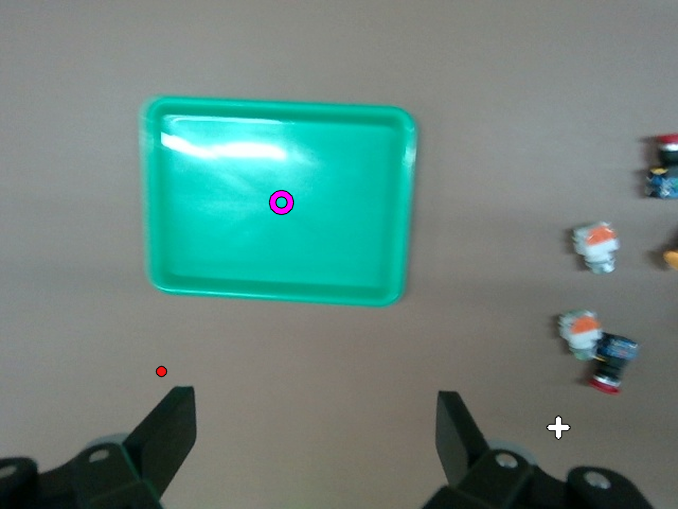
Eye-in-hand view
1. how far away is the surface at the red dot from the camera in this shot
Roughly 59.5 centimetres from the viewpoint.
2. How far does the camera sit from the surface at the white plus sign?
The surface at the white plus sign sits about 60.3 centimetres away.
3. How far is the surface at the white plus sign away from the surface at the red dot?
It's about 59.1 centimetres.
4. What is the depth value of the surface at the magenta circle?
It's roughly 54.3 centimetres from the lens.
